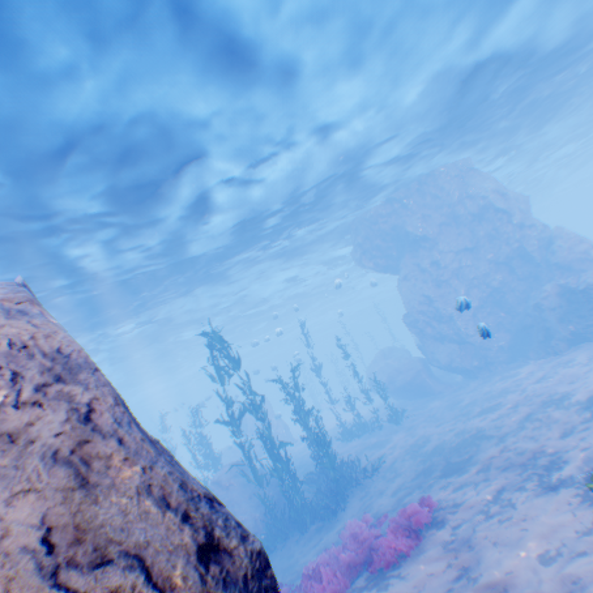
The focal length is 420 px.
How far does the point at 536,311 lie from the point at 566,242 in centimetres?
481

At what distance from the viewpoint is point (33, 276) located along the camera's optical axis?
59.0 feet

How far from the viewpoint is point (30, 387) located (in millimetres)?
2796

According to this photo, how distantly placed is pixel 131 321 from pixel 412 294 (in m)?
19.2

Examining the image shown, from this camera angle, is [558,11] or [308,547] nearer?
[308,547]

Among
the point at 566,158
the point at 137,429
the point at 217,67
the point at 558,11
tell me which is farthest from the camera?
the point at 566,158

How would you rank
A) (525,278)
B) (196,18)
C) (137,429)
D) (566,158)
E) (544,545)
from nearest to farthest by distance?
(137,429), (544,545), (196,18), (525,278), (566,158)

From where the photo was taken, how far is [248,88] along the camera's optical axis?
1339 centimetres

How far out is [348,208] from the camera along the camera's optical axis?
88.7 ft

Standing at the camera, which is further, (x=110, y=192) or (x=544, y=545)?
(x=110, y=192)

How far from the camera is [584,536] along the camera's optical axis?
6021 mm

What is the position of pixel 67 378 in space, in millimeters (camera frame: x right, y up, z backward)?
(-1616, -585, -2926)

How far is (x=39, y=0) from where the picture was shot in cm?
870

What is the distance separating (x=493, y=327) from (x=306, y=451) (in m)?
13.6

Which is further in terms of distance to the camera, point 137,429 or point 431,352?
point 431,352

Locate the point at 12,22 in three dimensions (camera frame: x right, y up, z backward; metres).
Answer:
(-5.63, 5.38, -8.84)

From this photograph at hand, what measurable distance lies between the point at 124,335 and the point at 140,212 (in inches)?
673

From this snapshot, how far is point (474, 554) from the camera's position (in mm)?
6798

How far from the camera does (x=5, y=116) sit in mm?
10646

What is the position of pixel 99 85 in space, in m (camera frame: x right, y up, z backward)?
(-4.92, 5.23, -11.01)

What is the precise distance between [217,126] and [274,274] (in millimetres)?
20078

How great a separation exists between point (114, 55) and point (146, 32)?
96 centimetres

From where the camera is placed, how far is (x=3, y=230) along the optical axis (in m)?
14.4
